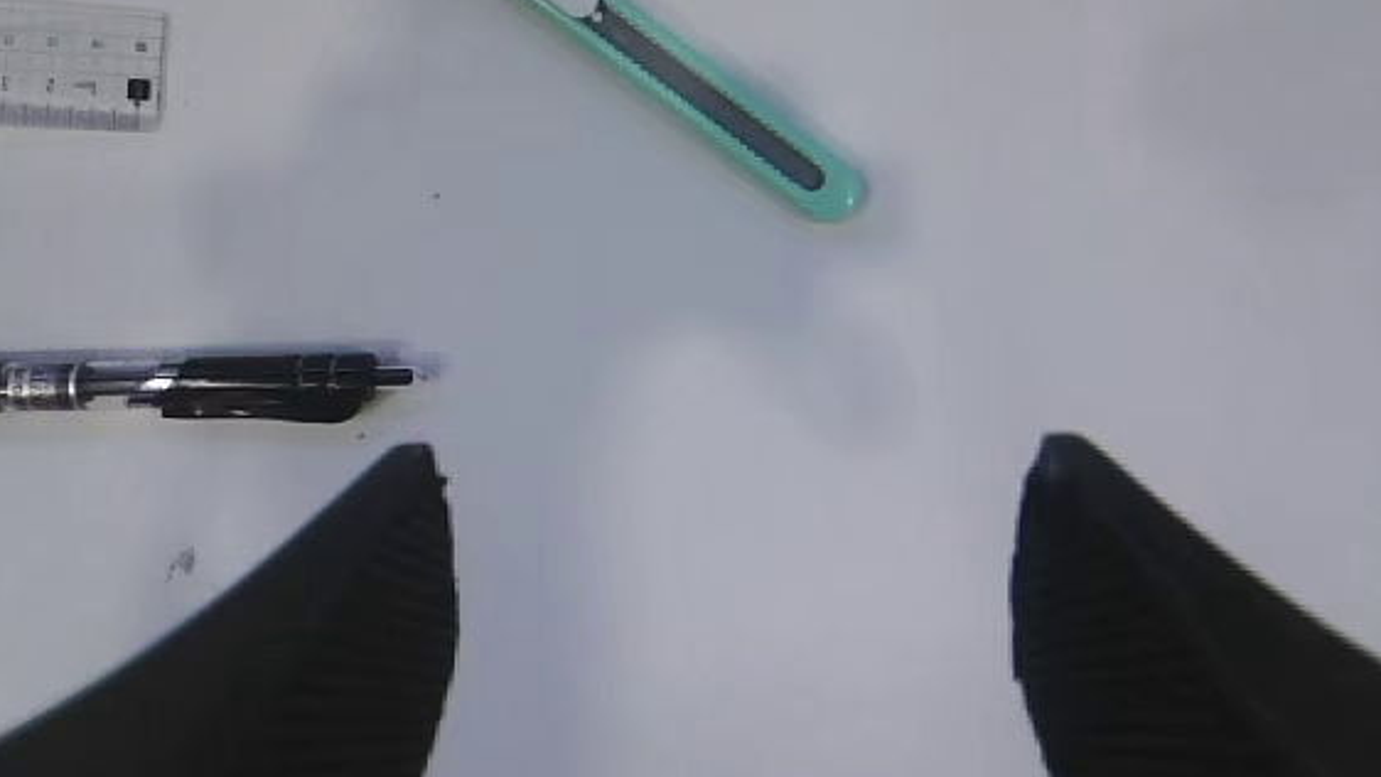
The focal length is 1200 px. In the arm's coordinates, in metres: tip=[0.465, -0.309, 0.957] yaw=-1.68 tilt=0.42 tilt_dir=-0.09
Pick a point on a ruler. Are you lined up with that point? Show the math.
Ruler: pixel (33, 65)
Where the gripper would land: (721, 324)
Error right in the image ~ -0.165 m
Error up in the image ~ 0.063 m
Image right, in the arm's axes = (cos(yaw), sin(yaw)) = (cos(-1.68), sin(-1.68)) = (-0.109, -0.994)
Image up, in the arm's axes = (-sin(yaw), cos(yaw)) = (0.994, -0.109)
Move = error right * image right + error up * image up = -0.165 * (-0.109, -0.994) + 0.063 * (0.994, -0.109) = (0.081, 0.157) m
New position = tip + move = (0.465, -0.309) + (0.081, 0.157) = (0.546, -0.152) m
Length of the move = sqrt(0.081**2 + 0.157**2) = 0.177 m
Lined up (within 0.02 m)? 0.177 >= 0.02, so no
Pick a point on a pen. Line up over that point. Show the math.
Pen: pixel (301, 389)
Where the gripper would land: (721, 324)
Error right in the image ~ -0.096 m
Error up in the image ~ -0.013 m
Image right, in the arm's axes = (cos(yaw), sin(yaw)) = (cos(-1.68), sin(-1.68)) = (-0.109, -0.994)
Image up, in the arm's axes = (-sin(yaw), cos(yaw)) = (0.994, -0.109)
Move = error right * image right + error up * image up = -0.096 * (-0.109, -0.994) + (-0.013) * (0.994, -0.109) = (-0.002, 0.097) m
New position = tip + move = (0.465, -0.309) + (-0.002, 0.097) = (0.463, -0.212) m
Length of the move = sqrt((-0.002)**2 + 0.097**2) = 0.097 m
Lined up before the move (within 0.02 m)? 0.097 >= 0.02, so no
